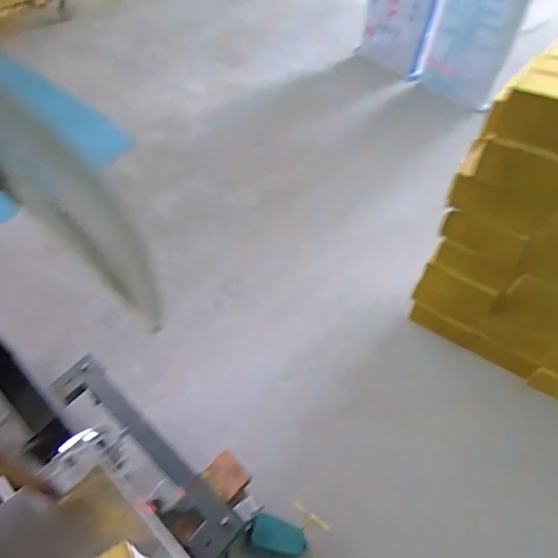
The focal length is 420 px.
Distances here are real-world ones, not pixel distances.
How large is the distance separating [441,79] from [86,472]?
238.8cm

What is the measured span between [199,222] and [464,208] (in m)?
1.265

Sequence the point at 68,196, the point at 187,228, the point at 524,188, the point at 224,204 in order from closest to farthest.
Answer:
the point at 524,188 → the point at 68,196 → the point at 187,228 → the point at 224,204

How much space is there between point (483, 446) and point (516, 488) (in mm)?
147

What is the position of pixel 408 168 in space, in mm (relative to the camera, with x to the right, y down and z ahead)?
(746, -639, 2439)

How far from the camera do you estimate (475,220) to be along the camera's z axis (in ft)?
3.668

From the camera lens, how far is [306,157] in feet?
8.035

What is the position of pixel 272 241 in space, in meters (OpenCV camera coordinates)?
(-0.035, -0.196, 2.208)

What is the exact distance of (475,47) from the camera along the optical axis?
205.4cm

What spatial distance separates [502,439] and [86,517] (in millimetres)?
1335

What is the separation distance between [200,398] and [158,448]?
279mm

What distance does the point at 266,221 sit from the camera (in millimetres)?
2302

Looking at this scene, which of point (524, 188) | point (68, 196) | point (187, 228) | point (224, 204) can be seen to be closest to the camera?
point (524, 188)

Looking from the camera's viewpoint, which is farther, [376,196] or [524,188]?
[376,196]

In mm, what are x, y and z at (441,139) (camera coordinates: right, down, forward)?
(906, -776, 2353)

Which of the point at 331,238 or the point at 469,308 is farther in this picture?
the point at 331,238

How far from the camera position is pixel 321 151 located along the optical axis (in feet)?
8.122

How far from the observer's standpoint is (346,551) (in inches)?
44.61

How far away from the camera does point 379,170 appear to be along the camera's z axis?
8.106ft

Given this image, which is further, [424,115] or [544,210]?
[424,115]

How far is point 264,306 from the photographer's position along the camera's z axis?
5.571 feet

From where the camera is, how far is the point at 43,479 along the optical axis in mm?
556

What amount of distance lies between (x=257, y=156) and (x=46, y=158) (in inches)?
50.89
